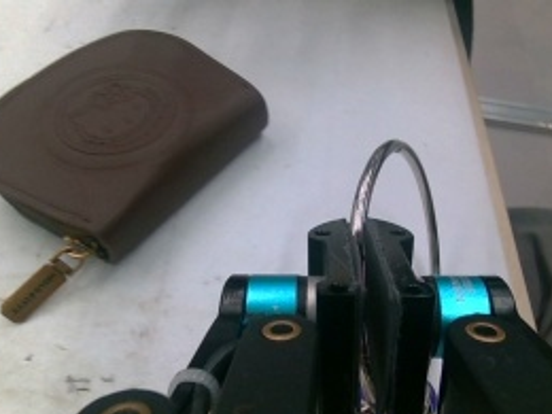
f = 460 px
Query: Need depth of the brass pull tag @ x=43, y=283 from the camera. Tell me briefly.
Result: Close to 166 mm.
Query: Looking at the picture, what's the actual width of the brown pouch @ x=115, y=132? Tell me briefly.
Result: 103 mm, roughly.
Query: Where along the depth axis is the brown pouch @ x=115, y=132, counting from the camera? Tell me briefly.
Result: Maybe 182 mm.
